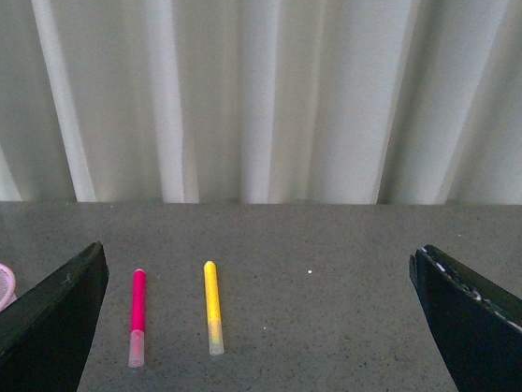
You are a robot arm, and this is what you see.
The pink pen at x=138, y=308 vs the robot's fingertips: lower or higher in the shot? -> lower
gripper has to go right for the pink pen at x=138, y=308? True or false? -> false
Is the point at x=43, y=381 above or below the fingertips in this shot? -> below
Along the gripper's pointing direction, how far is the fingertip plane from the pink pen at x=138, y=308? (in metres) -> about 0.22 m
